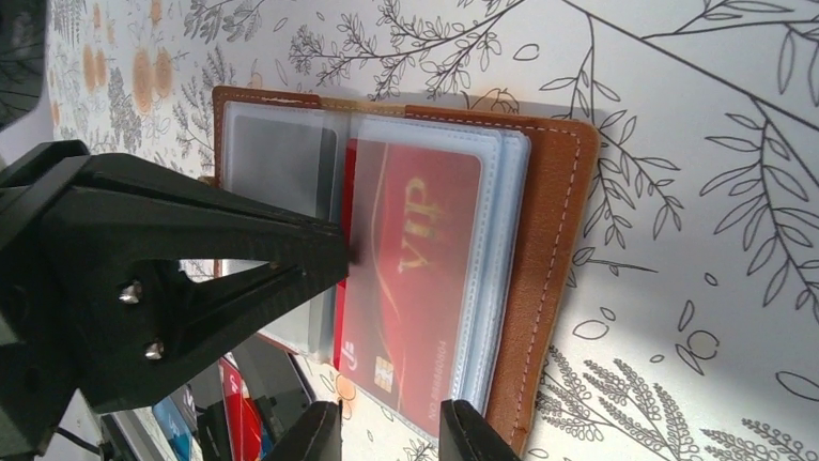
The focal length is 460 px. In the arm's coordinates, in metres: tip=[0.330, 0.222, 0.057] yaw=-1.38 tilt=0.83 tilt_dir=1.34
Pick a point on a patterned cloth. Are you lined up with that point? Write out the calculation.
Patterned cloth: pixel (689, 416)
Where the gripper would land, going straight down: (510, 369)
Error right in the image ≈ 0.040 m
Error up in the image ≈ -0.002 m
Image right, in the arm's axes = (cos(yaw), sin(yaw)) = (cos(-1.38), sin(-1.38)) = (0.190, -0.982)
Image up, in the arm's axes = (-sin(yaw), cos(yaw)) = (0.982, 0.190)
Move = error right · image right + error up · image up = 0.040 · (0.190, -0.982) + (-0.002) · (0.982, 0.190) = (0.006, -0.040) m
New position = tip + move = (0.330, 0.222) + (0.006, -0.040) = (0.336, 0.182) m
Distance to move = √(0.006² + (-0.040)²) = 0.040 m
Lined up (within 0.02 m)? 0.040 ≥ 0.02, so no
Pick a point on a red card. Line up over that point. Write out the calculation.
Red card: pixel (414, 191)
Where the gripper would land, going straight down: (510, 369)
Error right in the image ≈ -0.028 m
Error up in the image ≈ 0.048 m
Image right, in the arm's axes = (cos(yaw), sin(yaw)) = (cos(-1.38), sin(-1.38)) = (0.190, -0.982)
Image up, in the arm's axes = (-sin(yaw), cos(yaw)) = (0.982, 0.190)
Move = error right · image right + error up · image up = -0.028 · (0.190, -0.982) + 0.048 · (0.982, 0.190) = (0.042, 0.037) m
New position = tip + move = (0.330, 0.222) + (0.042, 0.037) = (0.372, 0.259) m
Distance to move = √(0.042² + 0.037²) = 0.056 m
Already lined up (within 0.02 m)? 0.056 ≥ 0.02, so no
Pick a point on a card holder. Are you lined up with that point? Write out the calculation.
Card holder: pixel (512, 318)
Where the gripper would land, going straight down: (510, 369)
Error right in the image ≈ 0.001 m
Error up in the image ≈ 0.014 m
Image right, in the arm's axes = (cos(yaw), sin(yaw)) = (cos(-1.38), sin(-1.38)) = (0.190, -0.982)
Image up, in the arm's axes = (-sin(yaw), cos(yaw)) = (0.982, 0.190)
Move = error right · image right + error up · image up = 0.001 · (0.190, -0.982) + 0.014 · (0.982, 0.190) = (0.014, 0.002) m
New position = tip + move = (0.330, 0.222) + (0.014, 0.002) = (0.344, 0.224) m
Distance to move = √(0.014² + 0.002²) = 0.014 m
Lined up (within 0.02 m)? 0.014 < 0.02, so yes
